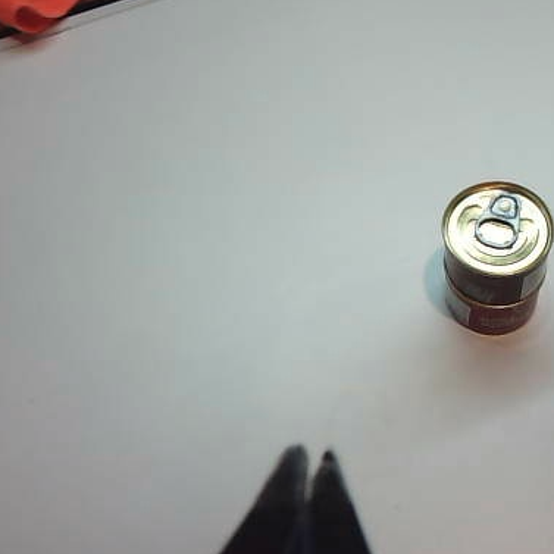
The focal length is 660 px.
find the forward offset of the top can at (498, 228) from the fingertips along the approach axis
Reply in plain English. Around 21.7 centimeters to go.
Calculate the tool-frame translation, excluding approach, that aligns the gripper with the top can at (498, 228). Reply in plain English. The gripper should go 6.8 centimeters to the right and 8.7 centimeters down.
